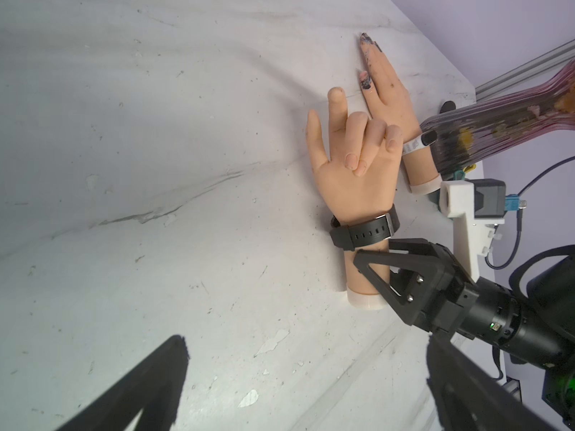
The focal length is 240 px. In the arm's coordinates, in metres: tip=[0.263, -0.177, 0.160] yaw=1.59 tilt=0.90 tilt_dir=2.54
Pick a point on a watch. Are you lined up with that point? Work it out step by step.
Watch: at (361, 232)
Going straight down, the gripper lands at: (209, 307)
Offset right in the image ~ 0.126 m
Offset up in the image ~ 0.064 m
Image right, in the arm's axes = (cos(yaw), sin(yaw)) = (cos(1.59), sin(1.59)) = (-0.019, 1.000)
Image up, in the arm's axes = (-sin(yaw), cos(yaw)) = (-1.000, -0.019)
Move = offset right * image right + offset up * image up = 0.126 * (-0.019, 1.000) + 0.064 * (-1.000, -0.019) = (-0.066, 0.125) m
Goal = tip + move = (0.263, -0.177) + (-0.066, 0.125) = (0.197, -0.052) m
Length of the move = sqrt((-0.066)**2 + 0.125**2) = 0.141 m
Lined up (within 0.02 m)? 0.141 >= 0.02, so no
